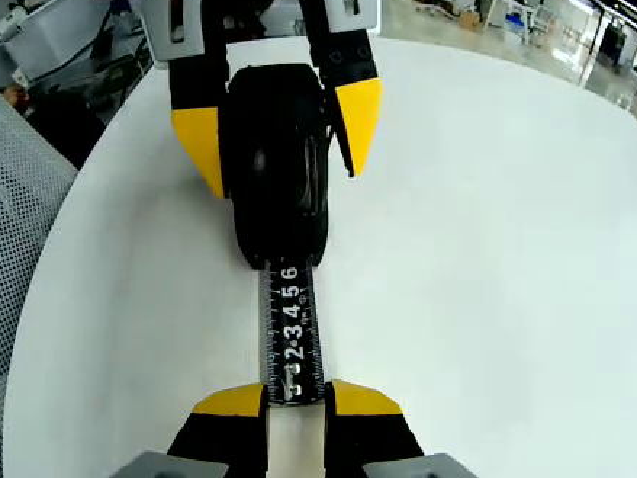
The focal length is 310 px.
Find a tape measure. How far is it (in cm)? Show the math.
Location: (292, 337)
Opposite edges: (266, 336), (316, 331)
Apparent size = sqrt((316 - 266)**2 + (336 - 331)**2) = 50 px
Real size ~ 2.2 cm
Distance from the camera = focal length * real size / apparent size = 310 * 2.2 / 50 = 13.6 cm
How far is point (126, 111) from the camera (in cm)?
28.0
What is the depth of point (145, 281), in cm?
15.8
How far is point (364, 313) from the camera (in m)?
0.14
